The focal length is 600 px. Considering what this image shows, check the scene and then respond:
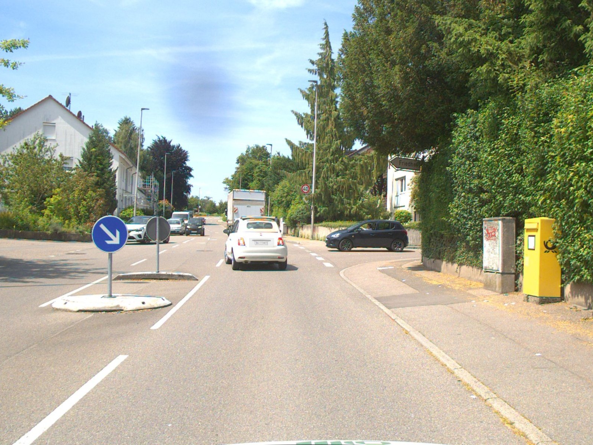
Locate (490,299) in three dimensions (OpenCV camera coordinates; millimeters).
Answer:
(3305, 1251, 10147)

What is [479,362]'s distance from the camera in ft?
20.3

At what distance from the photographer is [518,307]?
929cm

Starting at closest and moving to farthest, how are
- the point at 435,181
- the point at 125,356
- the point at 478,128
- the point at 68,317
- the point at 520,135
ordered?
the point at 125,356, the point at 68,317, the point at 520,135, the point at 478,128, the point at 435,181

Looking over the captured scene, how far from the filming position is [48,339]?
7572 mm

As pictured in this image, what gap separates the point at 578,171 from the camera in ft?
28.2

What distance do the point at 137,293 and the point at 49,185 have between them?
1026 inches

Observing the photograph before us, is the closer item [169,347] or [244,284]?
[169,347]

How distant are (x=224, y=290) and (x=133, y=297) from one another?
2660mm

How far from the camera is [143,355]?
21.8ft

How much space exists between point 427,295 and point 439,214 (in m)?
4.01

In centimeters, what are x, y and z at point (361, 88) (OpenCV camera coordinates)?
(156, -309, 1439)

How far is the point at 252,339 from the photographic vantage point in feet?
24.8

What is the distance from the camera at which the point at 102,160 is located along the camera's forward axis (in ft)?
122

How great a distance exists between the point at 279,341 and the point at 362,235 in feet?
69.7

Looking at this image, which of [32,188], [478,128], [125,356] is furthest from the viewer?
[32,188]

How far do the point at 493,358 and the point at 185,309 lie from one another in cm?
541

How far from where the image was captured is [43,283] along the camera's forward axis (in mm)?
13794

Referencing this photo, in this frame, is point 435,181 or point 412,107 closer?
point 412,107

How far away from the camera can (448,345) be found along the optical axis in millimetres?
7016

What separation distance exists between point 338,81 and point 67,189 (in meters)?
26.2

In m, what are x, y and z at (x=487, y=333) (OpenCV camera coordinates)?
(2.44, 1.35, 7.62)
